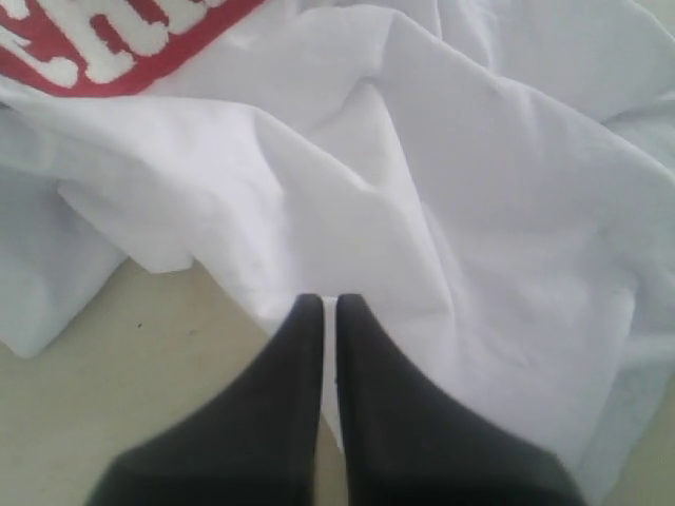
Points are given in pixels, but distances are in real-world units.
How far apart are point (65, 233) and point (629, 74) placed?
32.6 cm

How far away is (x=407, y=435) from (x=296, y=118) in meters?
0.224

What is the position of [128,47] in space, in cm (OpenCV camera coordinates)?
(-10.6, -9.3, 26.7)

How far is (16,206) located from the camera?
0.252m

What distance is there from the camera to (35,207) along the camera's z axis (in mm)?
255

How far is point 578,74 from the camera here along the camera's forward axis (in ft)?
1.025

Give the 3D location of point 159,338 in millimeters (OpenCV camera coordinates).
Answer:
(-88, 55, 262)

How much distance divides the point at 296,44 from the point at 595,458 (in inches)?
10.60

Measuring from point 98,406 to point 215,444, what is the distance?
21.9cm

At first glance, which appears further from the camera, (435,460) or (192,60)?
(192,60)

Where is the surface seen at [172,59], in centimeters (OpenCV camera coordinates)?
(-8.5, -8.9, 27.3)

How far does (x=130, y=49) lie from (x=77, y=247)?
0.104 meters

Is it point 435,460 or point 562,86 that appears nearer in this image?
point 435,460

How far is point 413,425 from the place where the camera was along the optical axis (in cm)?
7.3

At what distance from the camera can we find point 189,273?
268 mm

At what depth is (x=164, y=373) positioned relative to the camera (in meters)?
0.259

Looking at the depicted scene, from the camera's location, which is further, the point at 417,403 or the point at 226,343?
the point at 226,343

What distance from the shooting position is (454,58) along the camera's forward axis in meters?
0.279

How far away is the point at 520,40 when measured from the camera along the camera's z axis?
31.4 cm

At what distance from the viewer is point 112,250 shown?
0.856 feet

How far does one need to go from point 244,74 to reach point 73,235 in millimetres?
118
